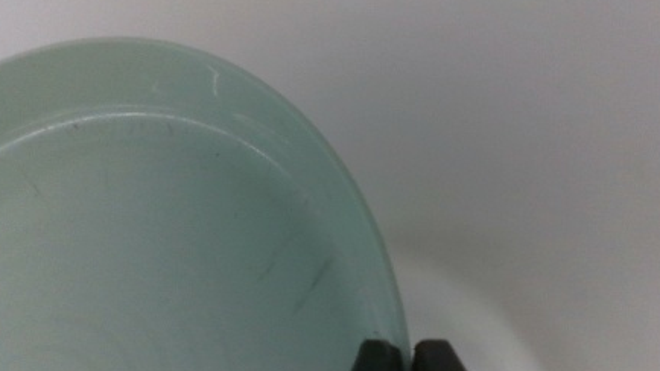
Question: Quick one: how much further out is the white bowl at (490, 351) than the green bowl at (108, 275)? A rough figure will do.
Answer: approx. 10 centimeters

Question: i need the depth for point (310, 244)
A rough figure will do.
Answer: approx. 16 centimeters

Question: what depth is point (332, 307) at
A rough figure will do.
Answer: approx. 15 centimeters

